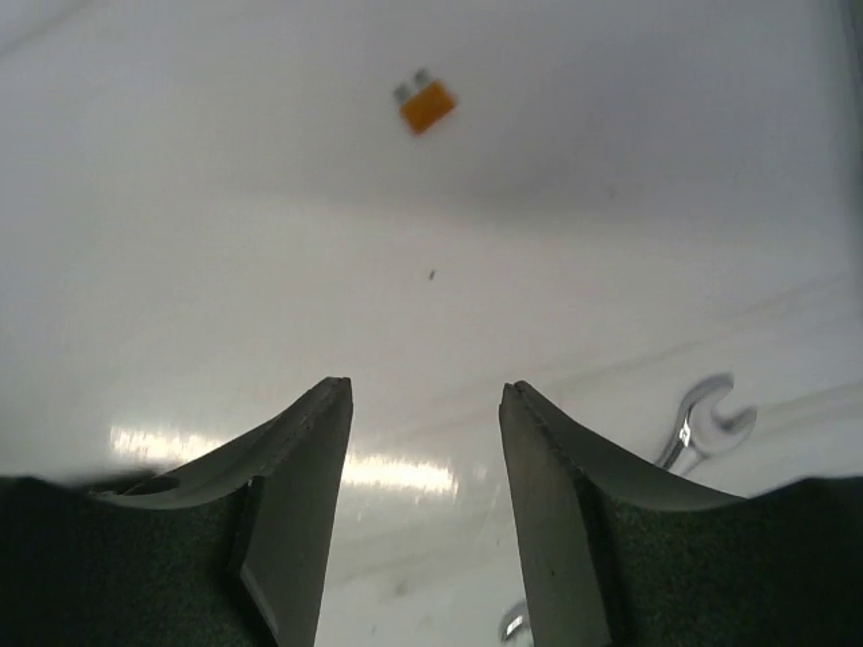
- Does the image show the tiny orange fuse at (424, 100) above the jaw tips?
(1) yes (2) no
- 1
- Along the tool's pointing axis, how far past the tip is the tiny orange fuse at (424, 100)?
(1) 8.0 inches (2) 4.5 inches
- 2
